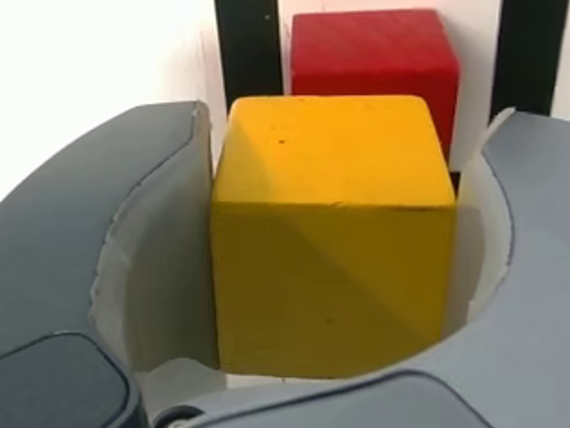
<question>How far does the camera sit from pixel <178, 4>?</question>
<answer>approx. 19.8 centimetres</answer>
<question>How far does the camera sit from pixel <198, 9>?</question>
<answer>approx. 19.9 centimetres</answer>
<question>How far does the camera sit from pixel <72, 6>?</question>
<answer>approx. 19.8 centimetres</answer>
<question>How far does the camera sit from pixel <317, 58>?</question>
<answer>approx. 17.5 centimetres</answer>
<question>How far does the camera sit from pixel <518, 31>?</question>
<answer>approx. 20.4 centimetres</answer>
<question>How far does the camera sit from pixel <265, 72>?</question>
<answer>approx. 21.1 centimetres</answer>
